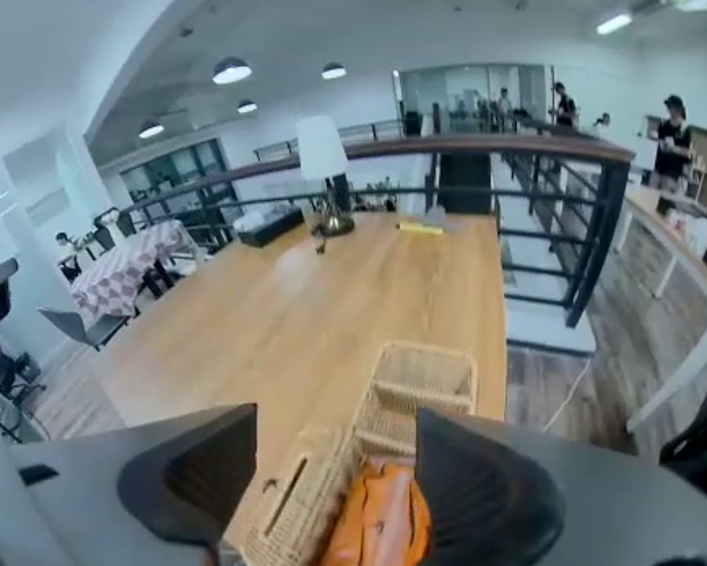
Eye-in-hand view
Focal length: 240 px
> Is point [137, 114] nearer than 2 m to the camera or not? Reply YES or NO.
NO.
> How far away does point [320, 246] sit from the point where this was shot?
Roughly 0.784 m.
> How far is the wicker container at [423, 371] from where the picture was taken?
Roughly 0.329 m.
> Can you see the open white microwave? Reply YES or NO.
NO.
